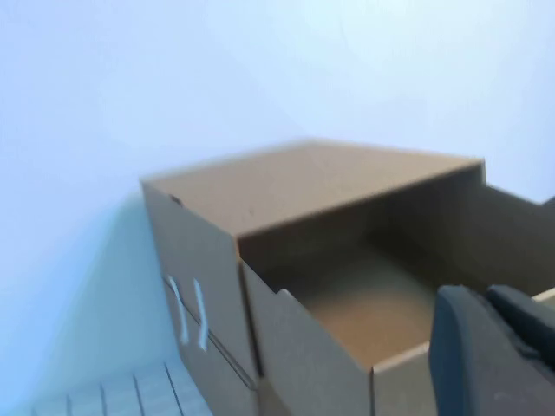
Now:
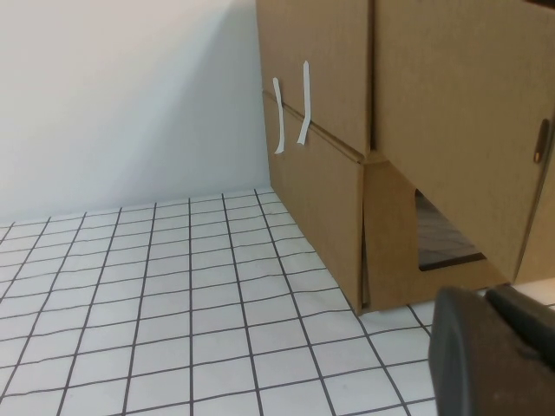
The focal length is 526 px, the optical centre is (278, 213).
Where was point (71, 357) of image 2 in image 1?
out of view
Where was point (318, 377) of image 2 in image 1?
out of view
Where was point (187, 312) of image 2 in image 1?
out of view
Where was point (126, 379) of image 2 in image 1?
out of view
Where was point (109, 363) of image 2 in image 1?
out of view
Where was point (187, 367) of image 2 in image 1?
out of view
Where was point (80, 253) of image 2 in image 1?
out of view
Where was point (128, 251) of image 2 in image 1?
out of view
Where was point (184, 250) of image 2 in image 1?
out of view
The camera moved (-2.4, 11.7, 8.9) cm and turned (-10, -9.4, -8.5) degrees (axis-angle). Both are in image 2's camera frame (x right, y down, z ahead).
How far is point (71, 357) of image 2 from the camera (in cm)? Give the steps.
Match in image 1: out of view, so can't triangulate
Depth by eye ≈ 47.9 cm
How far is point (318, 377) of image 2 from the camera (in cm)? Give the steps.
Match in image 1: out of view, so can't triangulate
Depth by eye ≈ 41.0 cm
